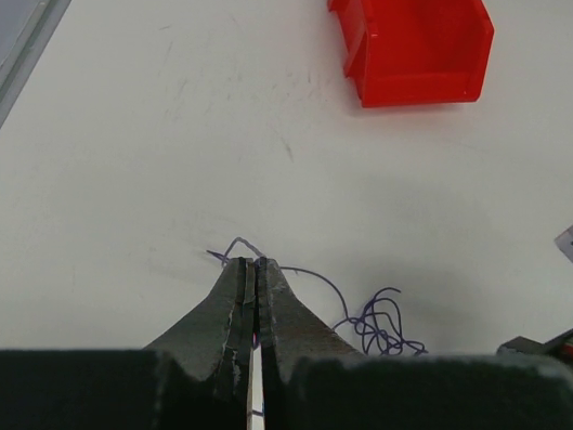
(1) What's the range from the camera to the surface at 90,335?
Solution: That's 358 mm.
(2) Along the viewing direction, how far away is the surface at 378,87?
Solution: 437 mm from the camera.
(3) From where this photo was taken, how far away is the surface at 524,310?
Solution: 416 mm.
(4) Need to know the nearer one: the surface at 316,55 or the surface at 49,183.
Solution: Going with the surface at 49,183.
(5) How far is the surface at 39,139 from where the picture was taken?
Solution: 415 mm.
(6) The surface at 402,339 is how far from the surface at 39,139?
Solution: Around 363 mm.
